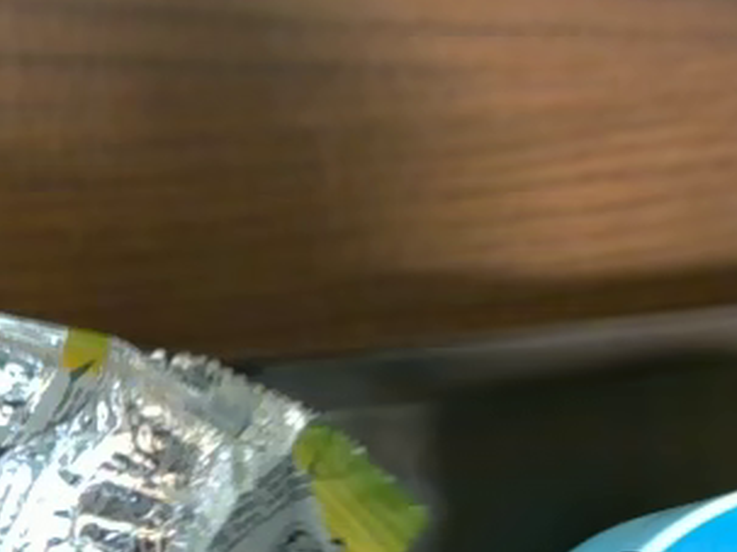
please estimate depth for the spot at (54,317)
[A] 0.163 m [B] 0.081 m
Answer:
A
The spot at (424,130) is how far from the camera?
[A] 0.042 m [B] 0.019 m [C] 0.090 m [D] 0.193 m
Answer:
D
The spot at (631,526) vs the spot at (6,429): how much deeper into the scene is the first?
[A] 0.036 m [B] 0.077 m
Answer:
A
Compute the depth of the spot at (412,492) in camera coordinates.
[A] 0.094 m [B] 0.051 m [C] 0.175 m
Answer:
C
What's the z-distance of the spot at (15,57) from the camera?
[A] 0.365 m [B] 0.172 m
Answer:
B
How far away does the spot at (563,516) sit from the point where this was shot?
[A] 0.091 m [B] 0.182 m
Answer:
B
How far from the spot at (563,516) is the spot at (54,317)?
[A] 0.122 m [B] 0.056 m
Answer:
A
